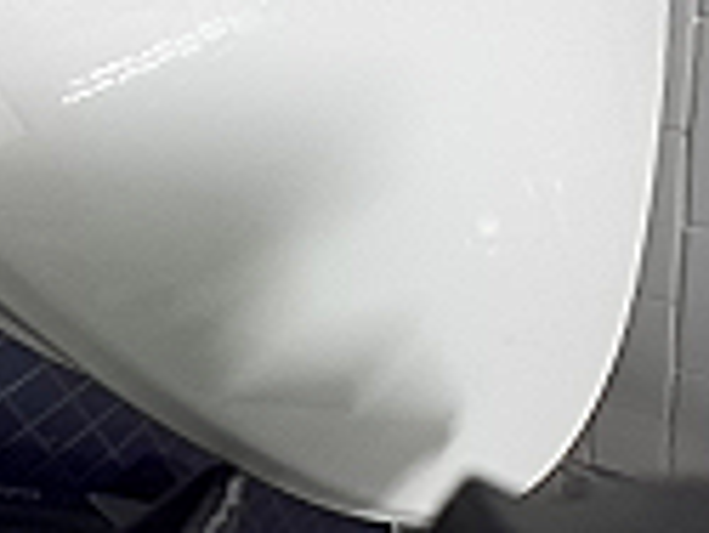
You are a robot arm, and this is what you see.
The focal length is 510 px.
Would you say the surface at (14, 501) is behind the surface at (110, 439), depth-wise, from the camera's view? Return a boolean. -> false
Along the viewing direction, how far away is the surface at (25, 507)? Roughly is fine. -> 37 centimeters
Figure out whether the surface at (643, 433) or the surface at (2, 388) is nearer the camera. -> the surface at (2, 388)
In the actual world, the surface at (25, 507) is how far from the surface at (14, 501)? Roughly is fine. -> 1 centimeter
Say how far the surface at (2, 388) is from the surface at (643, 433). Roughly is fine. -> 73 centimeters
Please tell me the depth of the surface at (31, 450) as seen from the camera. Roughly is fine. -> 54 centimeters
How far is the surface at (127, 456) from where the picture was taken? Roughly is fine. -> 64 centimeters
